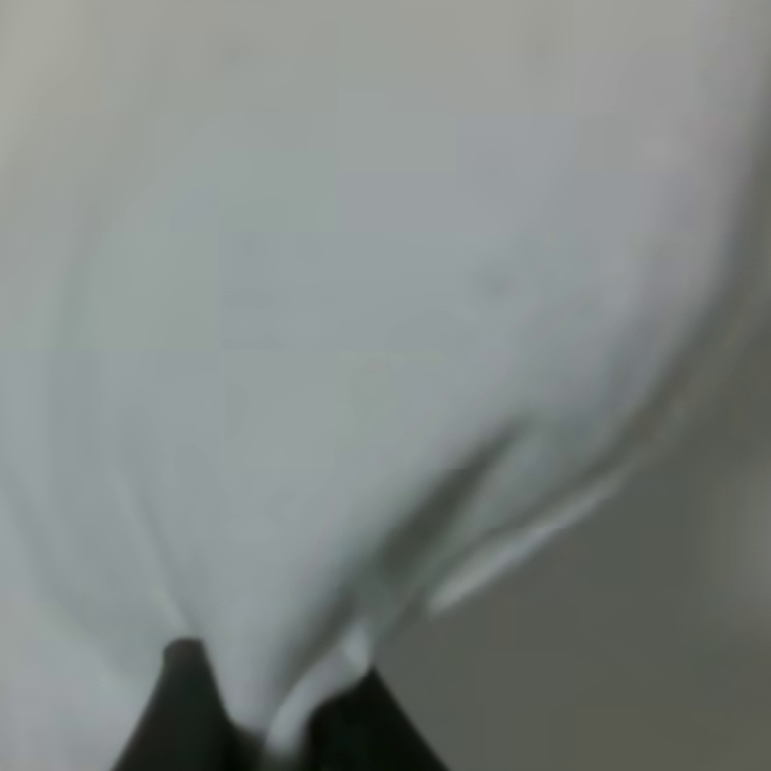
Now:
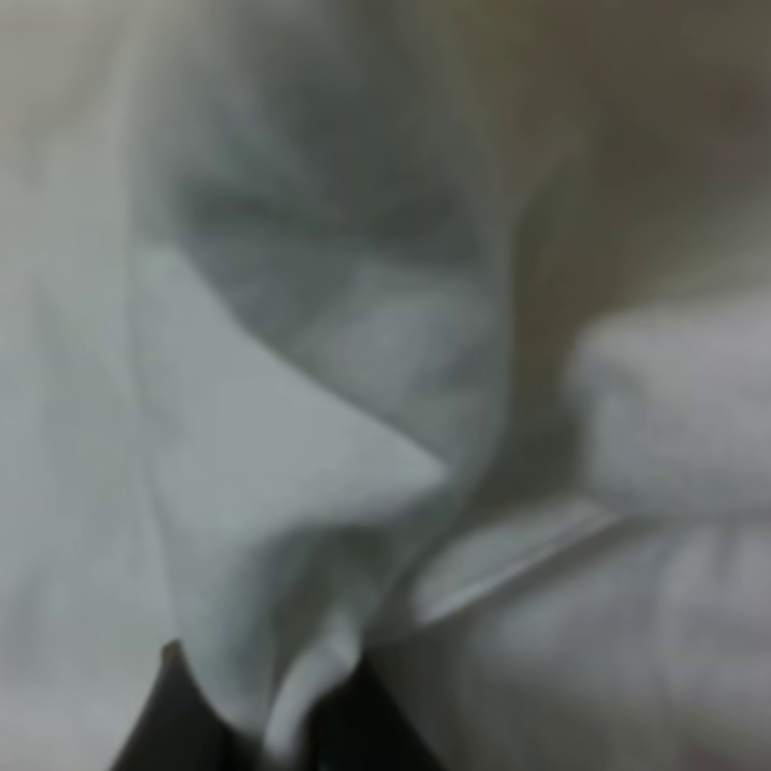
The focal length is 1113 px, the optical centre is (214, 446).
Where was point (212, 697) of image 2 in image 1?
moved
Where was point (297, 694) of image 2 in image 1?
moved
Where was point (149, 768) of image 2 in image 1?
on the gripper
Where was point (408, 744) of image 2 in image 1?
on the gripper
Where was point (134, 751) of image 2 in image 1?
on the gripper
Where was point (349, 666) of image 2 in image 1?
on the gripper
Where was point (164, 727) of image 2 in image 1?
on the gripper
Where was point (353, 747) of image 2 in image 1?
on the gripper
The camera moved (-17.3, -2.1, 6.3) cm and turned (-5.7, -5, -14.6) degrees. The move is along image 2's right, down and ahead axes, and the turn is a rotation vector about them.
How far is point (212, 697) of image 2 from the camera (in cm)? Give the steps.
Match in image 1: it moved, so can't triangulate
Depth ≈ 10.3 cm
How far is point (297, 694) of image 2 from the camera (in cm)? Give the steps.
Match in image 1: it moved, so can't triangulate
Depth ≈ 10.2 cm
